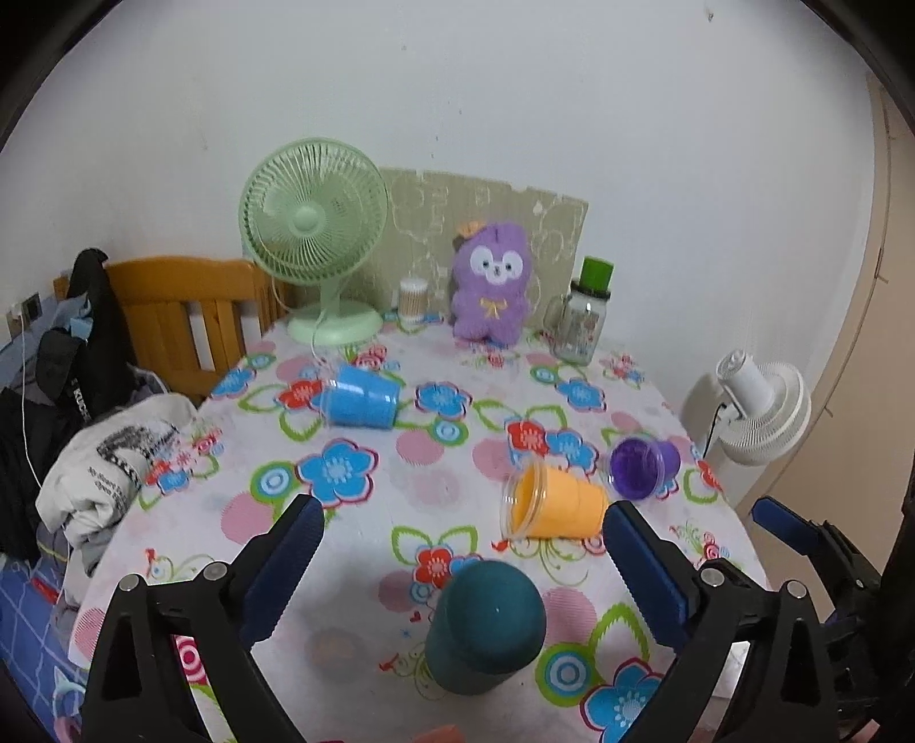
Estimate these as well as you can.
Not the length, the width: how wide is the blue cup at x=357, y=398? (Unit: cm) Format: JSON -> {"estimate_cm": 8.4}
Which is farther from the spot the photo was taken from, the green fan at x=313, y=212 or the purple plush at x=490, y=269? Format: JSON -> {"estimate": "purple plush"}
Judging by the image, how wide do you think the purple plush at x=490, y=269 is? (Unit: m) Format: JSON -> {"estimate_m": 0.127}
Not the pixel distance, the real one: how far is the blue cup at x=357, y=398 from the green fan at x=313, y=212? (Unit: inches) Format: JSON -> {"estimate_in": 10.0}
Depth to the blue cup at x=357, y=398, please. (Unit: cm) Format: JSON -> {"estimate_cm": 36.2}
